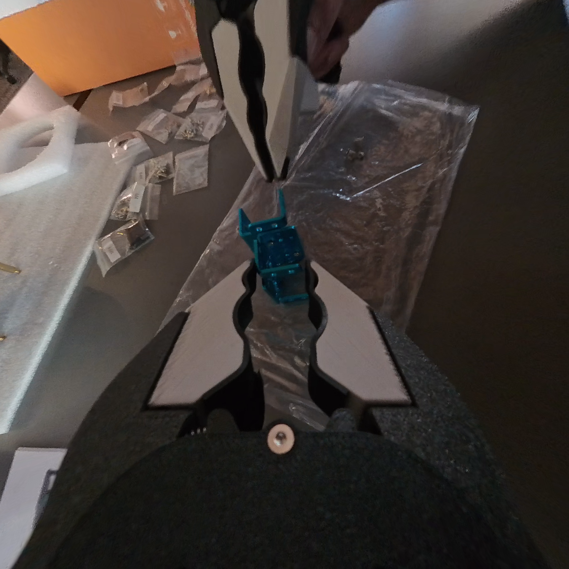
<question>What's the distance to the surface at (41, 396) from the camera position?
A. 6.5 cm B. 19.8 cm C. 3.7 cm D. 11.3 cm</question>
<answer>B</answer>
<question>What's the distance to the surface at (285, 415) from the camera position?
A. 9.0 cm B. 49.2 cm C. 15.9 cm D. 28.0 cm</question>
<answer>C</answer>
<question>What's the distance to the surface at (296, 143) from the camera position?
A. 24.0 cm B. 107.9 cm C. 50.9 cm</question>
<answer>A</answer>
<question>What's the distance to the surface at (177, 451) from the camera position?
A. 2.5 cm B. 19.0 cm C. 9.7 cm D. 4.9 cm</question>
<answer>D</answer>
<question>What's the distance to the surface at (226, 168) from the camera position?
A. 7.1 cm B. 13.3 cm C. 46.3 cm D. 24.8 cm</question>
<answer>D</answer>
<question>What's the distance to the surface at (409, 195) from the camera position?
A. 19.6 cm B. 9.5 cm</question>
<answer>A</answer>
